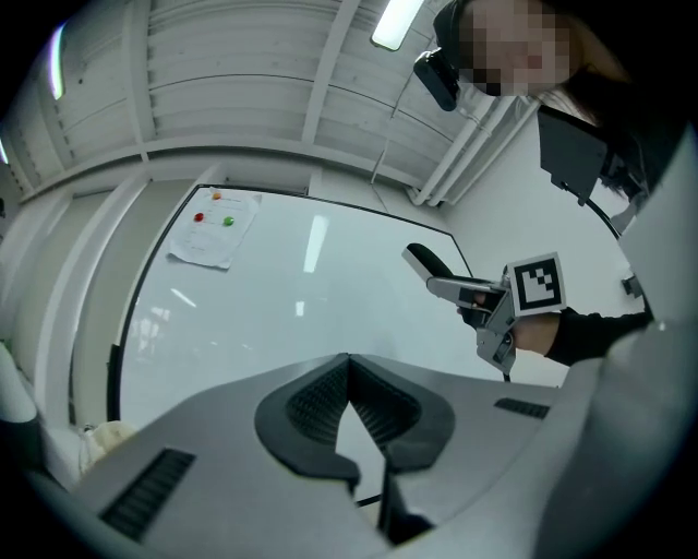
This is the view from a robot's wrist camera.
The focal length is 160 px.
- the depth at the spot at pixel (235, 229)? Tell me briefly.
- The spot at pixel (235, 229) is at a depth of 407 mm.
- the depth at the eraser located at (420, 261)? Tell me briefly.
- The eraser located at (420, 261) is at a depth of 274 mm.
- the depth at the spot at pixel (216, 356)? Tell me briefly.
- The spot at pixel (216, 356) is at a depth of 256 mm.
